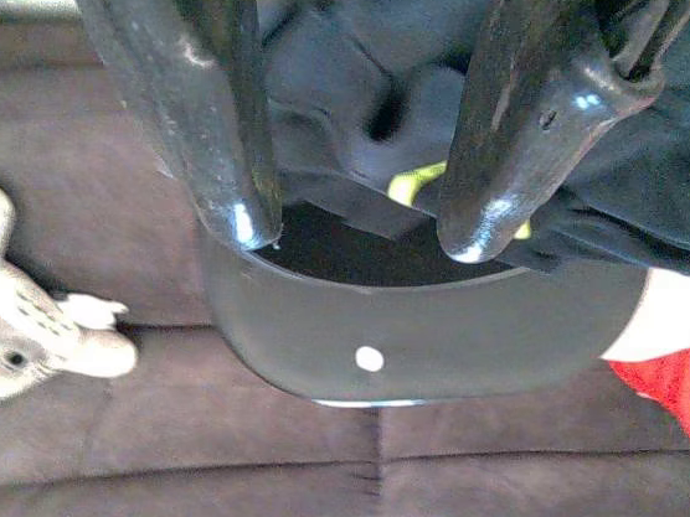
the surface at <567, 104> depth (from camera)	2.4 in.
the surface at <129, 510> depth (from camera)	32.6 in.
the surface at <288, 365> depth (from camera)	15.2 in.
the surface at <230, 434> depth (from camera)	33.3 in.
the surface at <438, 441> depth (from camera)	33.3 in.
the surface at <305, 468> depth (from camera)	34.0 in.
